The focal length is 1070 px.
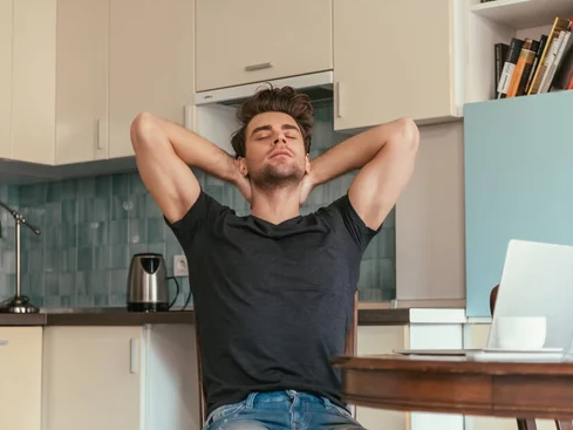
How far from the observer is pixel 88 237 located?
4.78 m

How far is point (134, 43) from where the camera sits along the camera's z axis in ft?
14.0

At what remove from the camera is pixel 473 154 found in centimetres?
337

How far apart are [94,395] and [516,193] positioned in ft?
5.30

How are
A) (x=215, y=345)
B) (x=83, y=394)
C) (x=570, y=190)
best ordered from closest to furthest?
(x=215, y=345) < (x=570, y=190) < (x=83, y=394)

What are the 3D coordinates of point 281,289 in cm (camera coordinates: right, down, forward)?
(-1, 17, 240)

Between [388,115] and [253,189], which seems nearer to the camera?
[253,189]

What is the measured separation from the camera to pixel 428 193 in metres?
3.52

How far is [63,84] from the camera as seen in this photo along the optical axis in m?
4.51

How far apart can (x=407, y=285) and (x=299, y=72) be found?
819mm

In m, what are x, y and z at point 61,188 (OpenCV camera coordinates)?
(-1.03, -0.12, 4.89)

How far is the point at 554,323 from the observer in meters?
1.76

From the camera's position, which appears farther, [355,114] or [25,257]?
[25,257]

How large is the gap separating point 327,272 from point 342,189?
1.52m

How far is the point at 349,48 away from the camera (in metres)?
3.57

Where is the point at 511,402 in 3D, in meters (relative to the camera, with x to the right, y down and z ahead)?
(0.29, 0.24, 1.37)

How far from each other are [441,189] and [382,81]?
0.40 metres

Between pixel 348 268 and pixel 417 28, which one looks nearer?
pixel 348 268

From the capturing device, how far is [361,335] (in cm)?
309

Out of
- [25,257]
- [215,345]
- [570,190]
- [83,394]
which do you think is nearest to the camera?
[215,345]

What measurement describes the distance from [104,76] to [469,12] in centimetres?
161

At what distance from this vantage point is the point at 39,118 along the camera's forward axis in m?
4.45

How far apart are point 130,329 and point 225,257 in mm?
1270
